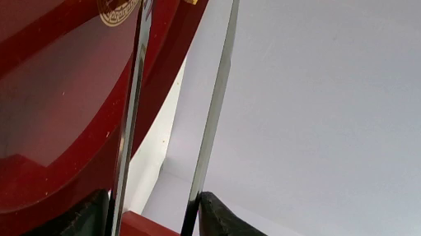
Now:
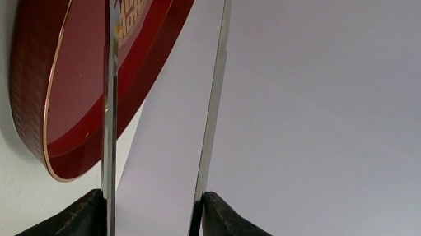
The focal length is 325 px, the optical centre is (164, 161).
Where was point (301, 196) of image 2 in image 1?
[393, 149]
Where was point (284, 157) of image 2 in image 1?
[375, 105]
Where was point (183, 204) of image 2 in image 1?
[243, 156]
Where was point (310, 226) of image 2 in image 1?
[402, 181]
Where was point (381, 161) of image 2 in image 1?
out of view
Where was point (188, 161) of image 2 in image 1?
[246, 113]
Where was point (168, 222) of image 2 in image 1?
[227, 173]
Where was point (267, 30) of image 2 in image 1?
out of view
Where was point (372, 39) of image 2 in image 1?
out of view
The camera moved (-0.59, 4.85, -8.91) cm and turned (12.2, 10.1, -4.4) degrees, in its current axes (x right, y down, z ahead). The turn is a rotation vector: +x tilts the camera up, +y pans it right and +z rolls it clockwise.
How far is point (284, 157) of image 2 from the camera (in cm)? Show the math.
Same point in image 1: (375, 105)
Lens distortion: small
With the camera's turn undone = (375, 105) rotated by (-12.2, -10.1, 4.4) degrees = (301, 189)
Parallax in y = 189 - 157 = 32 px
Pixels from centre = 189 - 161 = 28 px
Depth = (focal length × move down - pixels from centre × move ahead) / parallax = (325 × 4.85 - 28 × (-8.91)) / 32 = (1576.25 - (-249.48)) / 32 = 1825.73 / 32 = 57.1 cm
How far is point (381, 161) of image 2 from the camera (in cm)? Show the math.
Same point in image 1: out of view, so can't triangulate
Depth ≈ 50.1 cm
